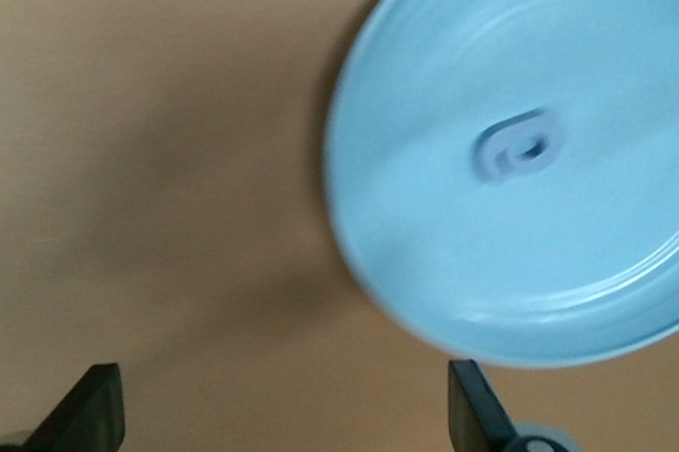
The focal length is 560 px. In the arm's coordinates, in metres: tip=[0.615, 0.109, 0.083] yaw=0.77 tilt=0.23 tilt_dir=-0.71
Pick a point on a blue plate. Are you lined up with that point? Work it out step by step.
Blue plate: pixel (553, 123)
Going straight down, the gripper lands at: (292, 239)
Gap right in the picture ≈ 0.108 m
Gap up in the picture ≈ 0.051 m
Picture right, in the arm's axes = (cos(yaw), sin(yaw)) = (cos(0.77), sin(0.77)) = (0.718, 0.696)
Picture up, in the arm's axes = (-sin(yaw), cos(yaw)) = (-0.696, 0.718)
Move = gap right · picture right + gap up · picture up = 0.108 · (0.718, 0.696) + 0.051 · (-0.696, 0.718) = (0.042, 0.112) m
Target = tip + move = (0.615, 0.109) + (0.042, 0.112) = (0.657, 0.221) m
Distance to move = √(0.042² + 0.112²) = 0.120 m
Lined up (within 0.02 m)? 0.120 ≥ 0.02, so no
